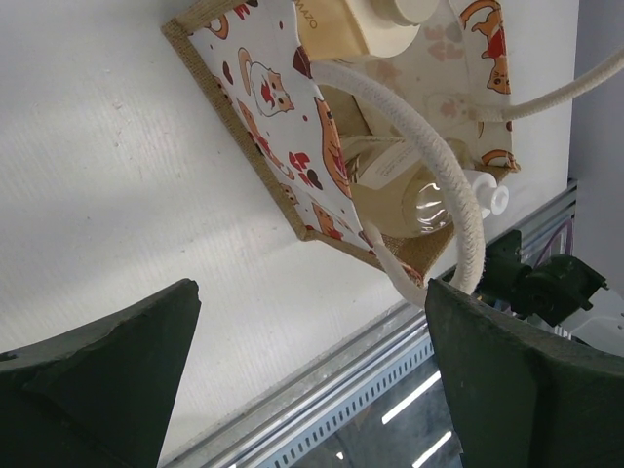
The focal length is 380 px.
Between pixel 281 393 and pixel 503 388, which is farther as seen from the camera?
pixel 281 393

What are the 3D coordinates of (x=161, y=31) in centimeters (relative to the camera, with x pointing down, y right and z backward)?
(-14.9, -10.9, -27.3)

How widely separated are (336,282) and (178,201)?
0.20 meters

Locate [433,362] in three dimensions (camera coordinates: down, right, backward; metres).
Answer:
(0.190, 0.185, -0.583)

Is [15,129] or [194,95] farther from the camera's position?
[194,95]

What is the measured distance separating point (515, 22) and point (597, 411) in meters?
0.59

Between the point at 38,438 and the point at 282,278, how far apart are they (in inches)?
12.51

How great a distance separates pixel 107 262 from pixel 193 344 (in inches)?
4.25

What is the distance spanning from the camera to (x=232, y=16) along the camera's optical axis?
0.21 m

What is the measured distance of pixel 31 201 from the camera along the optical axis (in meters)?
0.25

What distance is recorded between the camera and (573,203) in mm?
723

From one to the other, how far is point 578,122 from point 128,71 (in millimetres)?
718

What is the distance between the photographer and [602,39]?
0.59 meters

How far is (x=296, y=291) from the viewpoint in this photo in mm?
399

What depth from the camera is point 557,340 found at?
84mm

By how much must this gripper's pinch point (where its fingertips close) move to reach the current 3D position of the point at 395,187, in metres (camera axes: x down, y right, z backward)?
(-0.052, 0.055, -0.106)

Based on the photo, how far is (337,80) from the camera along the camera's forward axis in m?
0.17

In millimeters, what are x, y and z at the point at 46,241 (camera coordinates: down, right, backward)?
(2, -186, -264)

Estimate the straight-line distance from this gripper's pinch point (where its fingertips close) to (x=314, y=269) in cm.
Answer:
25.5

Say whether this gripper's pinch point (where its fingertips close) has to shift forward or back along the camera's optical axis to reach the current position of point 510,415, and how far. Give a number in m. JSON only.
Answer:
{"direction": "back", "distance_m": 0.068}

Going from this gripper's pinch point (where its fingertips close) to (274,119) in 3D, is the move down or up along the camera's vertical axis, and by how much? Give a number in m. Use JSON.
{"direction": "up", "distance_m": 0.091}

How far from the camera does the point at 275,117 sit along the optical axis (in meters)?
0.23

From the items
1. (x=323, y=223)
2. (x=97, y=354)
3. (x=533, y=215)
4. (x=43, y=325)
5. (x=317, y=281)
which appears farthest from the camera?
(x=533, y=215)

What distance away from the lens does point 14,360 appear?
72 millimetres

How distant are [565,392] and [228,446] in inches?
16.16

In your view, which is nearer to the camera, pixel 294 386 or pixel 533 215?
pixel 294 386

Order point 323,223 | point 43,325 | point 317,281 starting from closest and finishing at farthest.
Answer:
1. point 43,325
2. point 323,223
3. point 317,281
